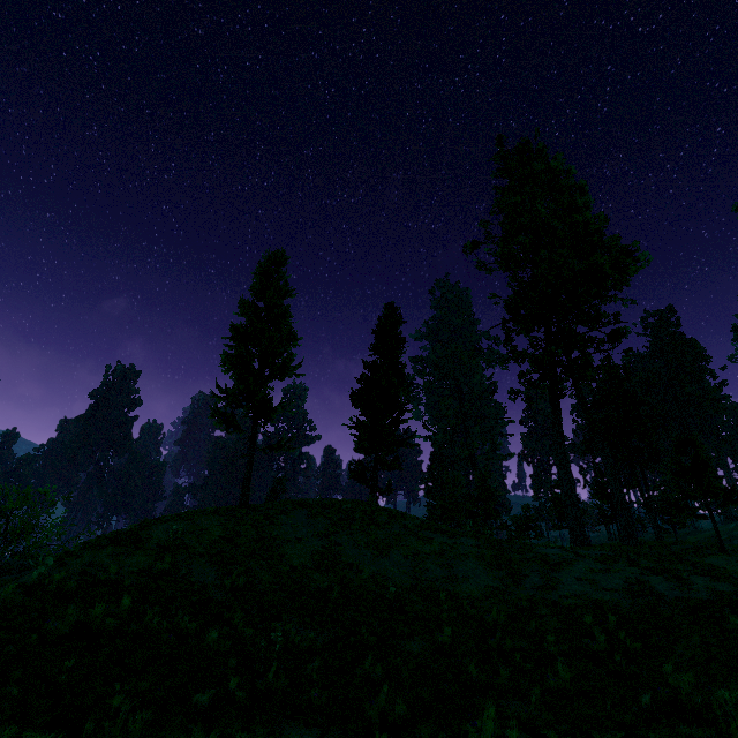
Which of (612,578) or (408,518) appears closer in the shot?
(612,578)

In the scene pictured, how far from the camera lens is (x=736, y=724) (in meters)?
4.73

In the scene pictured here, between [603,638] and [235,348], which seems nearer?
[603,638]

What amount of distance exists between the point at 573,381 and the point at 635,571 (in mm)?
17832

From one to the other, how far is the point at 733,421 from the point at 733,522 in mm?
36076

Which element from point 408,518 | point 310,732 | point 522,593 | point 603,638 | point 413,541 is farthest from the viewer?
point 408,518

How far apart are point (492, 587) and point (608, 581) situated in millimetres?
4413

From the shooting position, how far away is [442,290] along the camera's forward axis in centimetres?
7625

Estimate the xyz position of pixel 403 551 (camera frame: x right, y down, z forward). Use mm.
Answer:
(1485, 7979, 16109)

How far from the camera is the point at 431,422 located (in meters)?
77.2

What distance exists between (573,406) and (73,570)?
81.1m

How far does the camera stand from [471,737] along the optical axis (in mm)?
4703

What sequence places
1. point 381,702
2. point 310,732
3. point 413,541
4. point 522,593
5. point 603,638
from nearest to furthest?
point 310,732, point 381,702, point 603,638, point 522,593, point 413,541

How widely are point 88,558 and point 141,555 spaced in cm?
151

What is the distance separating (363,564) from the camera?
14648 millimetres

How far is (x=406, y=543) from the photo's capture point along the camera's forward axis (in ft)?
55.5

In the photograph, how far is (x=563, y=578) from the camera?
1423cm

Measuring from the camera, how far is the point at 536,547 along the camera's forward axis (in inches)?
760

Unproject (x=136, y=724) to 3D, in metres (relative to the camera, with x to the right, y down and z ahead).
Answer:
(-2.63, 4.03, 4.18)

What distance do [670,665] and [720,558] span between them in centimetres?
1485

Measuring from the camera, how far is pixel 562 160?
120 ft

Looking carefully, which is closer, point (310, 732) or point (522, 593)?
point (310, 732)

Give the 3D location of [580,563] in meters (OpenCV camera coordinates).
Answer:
(9.16, 8.41, 15.97)
